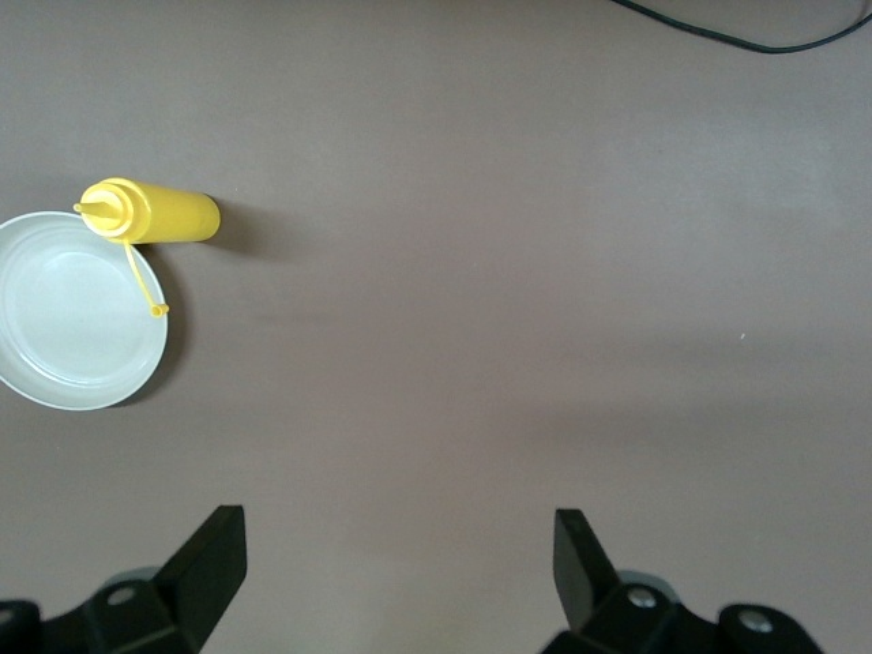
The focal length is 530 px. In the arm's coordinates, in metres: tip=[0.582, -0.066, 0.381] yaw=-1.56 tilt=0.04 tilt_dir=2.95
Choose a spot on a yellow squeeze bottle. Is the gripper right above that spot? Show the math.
Yellow squeeze bottle: pixel (123, 210)
Going straight down, the gripper lands at: (428, 329)
Error right in the image ~ -0.211 m
Error up in the image ~ 0.112 m
Image right, in the arm's axes = (cos(yaw), sin(yaw)) = (cos(-1.56), sin(-1.56)) = (0.011, -1.000)
Image up, in the arm's axes = (-sin(yaw), cos(yaw)) = (1.000, 0.011)
Move = error right * image right + error up * image up = -0.211 * (0.011, -1.000) + 0.112 * (1.000, 0.011) = (0.110, 0.212) m
Target = tip + move = (0.582, -0.066) + (0.110, 0.212) = (0.692, 0.146) m
Length of the move = sqrt(0.110**2 + 0.212**2) = 0.239 m
Lined up (within 0.02 m)? 0.239 >= 0.02, so no
